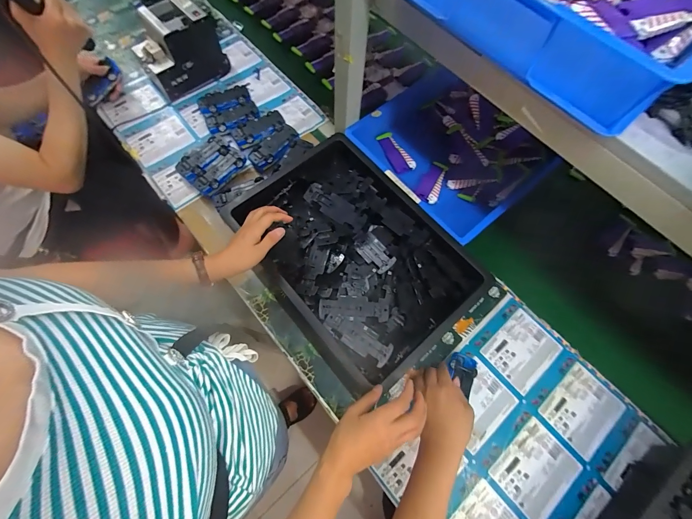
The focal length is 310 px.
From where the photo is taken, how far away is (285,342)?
23.67 inches

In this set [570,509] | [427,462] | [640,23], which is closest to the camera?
[640,23]

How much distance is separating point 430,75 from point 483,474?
2.978 ft

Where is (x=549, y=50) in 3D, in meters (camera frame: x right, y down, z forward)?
(0.224, -0.229, 0.338)

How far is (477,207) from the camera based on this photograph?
2.322ft

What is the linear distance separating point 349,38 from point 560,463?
2.687 ft

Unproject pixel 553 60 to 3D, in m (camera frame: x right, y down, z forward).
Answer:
(0.232, -0.223, 0.344)

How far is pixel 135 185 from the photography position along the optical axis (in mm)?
965

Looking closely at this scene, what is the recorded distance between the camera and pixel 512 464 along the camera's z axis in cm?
54.6

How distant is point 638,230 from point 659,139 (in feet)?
1.592

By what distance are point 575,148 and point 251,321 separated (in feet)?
2.636

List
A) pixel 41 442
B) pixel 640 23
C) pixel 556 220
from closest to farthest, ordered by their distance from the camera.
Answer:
pixel 41 442 < pixel 640 23 < pixel 556 220

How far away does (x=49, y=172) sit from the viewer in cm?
65.0

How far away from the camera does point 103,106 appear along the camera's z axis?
788mm

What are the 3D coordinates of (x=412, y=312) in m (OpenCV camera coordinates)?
(0.125, 0.099, 0.576)

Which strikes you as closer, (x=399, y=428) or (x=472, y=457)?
(x=399, y=428)

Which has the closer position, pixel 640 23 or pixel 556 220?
pixel 640 23

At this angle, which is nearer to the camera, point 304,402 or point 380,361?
point 380,361

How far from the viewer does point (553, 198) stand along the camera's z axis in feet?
2.375

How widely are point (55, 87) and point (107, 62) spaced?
0.210m

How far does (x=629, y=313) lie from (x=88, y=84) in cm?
136.9

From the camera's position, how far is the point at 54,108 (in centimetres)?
61.2

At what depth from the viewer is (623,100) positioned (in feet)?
1.046
